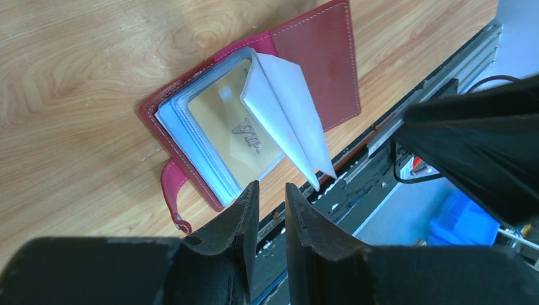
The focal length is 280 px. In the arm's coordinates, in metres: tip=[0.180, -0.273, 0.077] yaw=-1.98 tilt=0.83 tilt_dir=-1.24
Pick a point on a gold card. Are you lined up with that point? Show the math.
Gold card: pixel (248, 149)
Where the gripper would land if lowered straight down: (217, 155)
Gap right in the image ≈ 0.026 m
Gap up in the image ≈ -0.002 m
Image right, in the arm's axes = (cos(yaw), sin(yaw)) = (cos(-1.98), sin(-1.98)) = (-0.398, -0.917)
Image up, in the arm's axes = (-sin(yaw), cos(yaw)) = (0.917, -0.398)
Move = gap right × image right + gap up × image up = 0.026 × (-0.398, -0.917) + (-0.002) × (0.917, -0.398) = (-0.012, -0.023) m
Goal = tip + move = (0.180, -0.273) + (-0.012, -0.023) = (0.168, -0.296) m
Length of the move = √((-0.012)² + (-0.023)²) = 0.026 m
Lined up (within 0.02 m)? 0.026 ≥ 0.02, so no
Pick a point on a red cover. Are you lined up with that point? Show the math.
Red cover: pixel (311, 40)
Where the gripper would land if lowered straight down: (217, 155)
Gap right in the image ≈ 0.066 m
Gap up in the image ≈ 0.076 m
Image right, in the arm's axes = (cos(yaw), sin(yaw)) = (cos(-1.98), sin(-1.98)) = (-0.398, -0.917)
Image up, in the arm's axes = (-sin(yaw), cos(yaw)) = (0.917, -0.398)
Move = gap right × image right + gap up × image up = 0.066 × (-0.398, -0.917) + 0.076 × (0.917, -0.398) = (0.043, -0.091) m
Goal = tip + move = (0.180, -0.273) + (0.043, -0.091) = (0.223, -0.364) m
Length of the move = √(0.043² + (-0.091)²) = 0.101 m
Lined up (within 0.02 m)? 0.101 ≥ 0.02, so no
